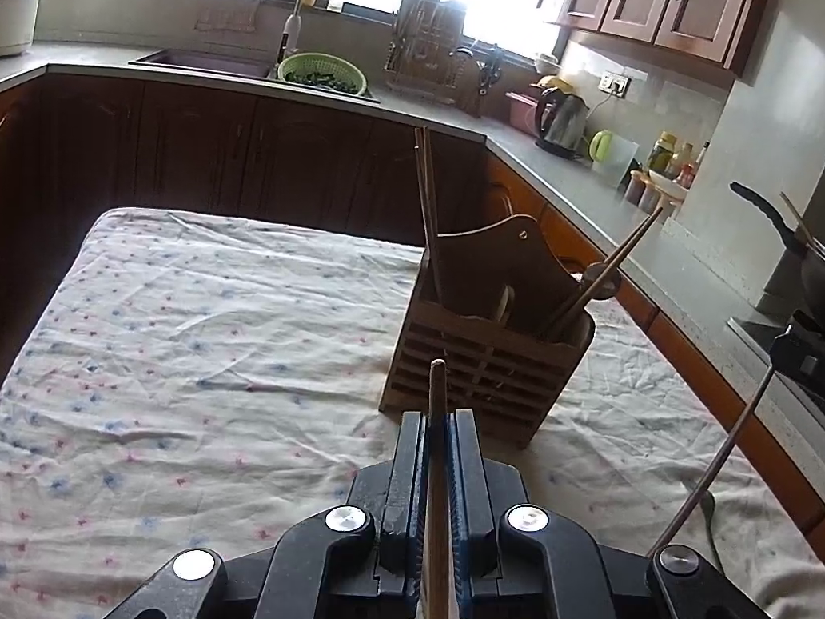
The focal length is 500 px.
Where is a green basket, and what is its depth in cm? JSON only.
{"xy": [306, 67], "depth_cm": 157.6}
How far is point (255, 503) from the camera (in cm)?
29.9
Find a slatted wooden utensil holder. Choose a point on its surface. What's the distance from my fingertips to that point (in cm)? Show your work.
Where the fingertips would meet: pixel (430, 427), depth ~ 13.1 cm
Slatted wooden utensil holder: pixel (506, 374), depth ~ 39.5 cm
Ahead = object depth - fingertip depth = 39.5 - 13.1 = 26.4 cm
Right of the fingertips ~ 6.1 cm
Down from the fingertips ~ 2.7 cm
Distance = sqrt(ahead**2 + right**2 + down**2) = sqrt(26.4**2 + 6.1**2 + 2.7**2) = 27.2 cm
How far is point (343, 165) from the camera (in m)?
1.45
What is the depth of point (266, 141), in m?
1.34
